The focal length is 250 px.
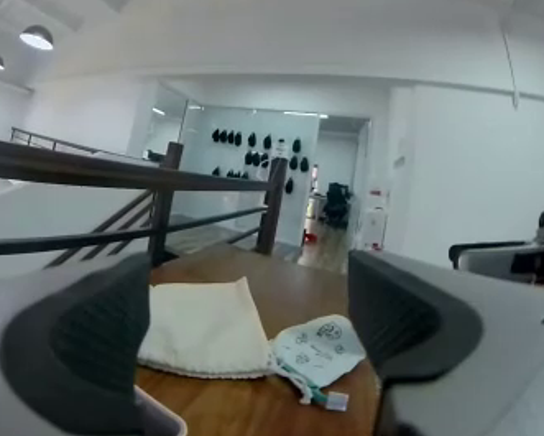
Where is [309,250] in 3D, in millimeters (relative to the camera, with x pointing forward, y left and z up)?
(4384, -640, -569)

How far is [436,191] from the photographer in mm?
2046

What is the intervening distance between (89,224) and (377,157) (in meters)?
3.881

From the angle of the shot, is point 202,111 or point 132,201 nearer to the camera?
point 132,201

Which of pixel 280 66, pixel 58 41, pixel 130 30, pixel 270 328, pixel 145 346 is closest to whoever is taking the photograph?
pixel 145 346

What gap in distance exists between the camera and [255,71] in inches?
91.29

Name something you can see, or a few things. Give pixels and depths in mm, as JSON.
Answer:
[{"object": "bag", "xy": [199, 328], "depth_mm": 458}]

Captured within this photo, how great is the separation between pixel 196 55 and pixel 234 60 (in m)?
0.586

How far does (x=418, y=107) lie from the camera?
197.3 cm

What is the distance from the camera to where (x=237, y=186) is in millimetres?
1503

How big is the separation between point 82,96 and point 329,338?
5.202m

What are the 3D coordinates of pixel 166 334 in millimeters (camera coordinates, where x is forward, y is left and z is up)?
(409, 170, -205)

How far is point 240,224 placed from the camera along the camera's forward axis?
4583 mm

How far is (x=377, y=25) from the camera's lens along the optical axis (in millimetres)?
1903

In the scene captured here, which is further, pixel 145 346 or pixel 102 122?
pixel 102 122

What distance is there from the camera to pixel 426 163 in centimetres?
203.6

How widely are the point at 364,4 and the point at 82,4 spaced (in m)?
4.773

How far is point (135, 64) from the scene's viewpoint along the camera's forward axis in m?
2.837
